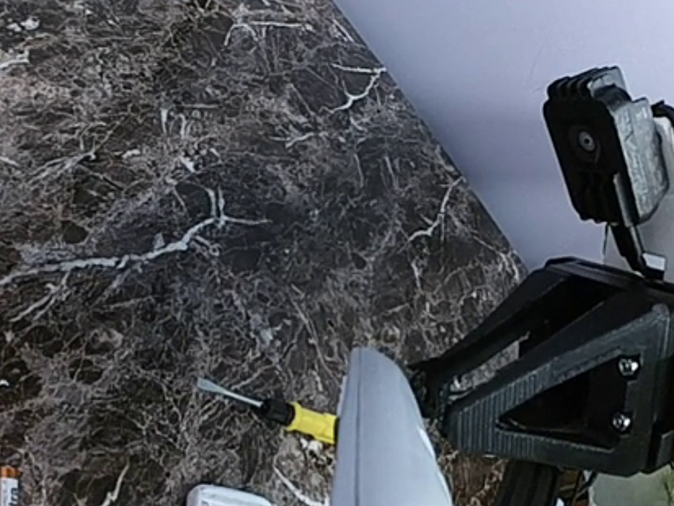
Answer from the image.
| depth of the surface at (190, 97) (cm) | 43.4 |
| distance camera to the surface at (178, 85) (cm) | 43.1 |
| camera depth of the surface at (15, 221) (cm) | 28.8 |
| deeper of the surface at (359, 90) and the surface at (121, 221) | surface at (359, 90) |
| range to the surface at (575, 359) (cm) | 16.2 |
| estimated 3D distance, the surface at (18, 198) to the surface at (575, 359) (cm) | 30.2 |
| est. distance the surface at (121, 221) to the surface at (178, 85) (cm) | 14.6 |
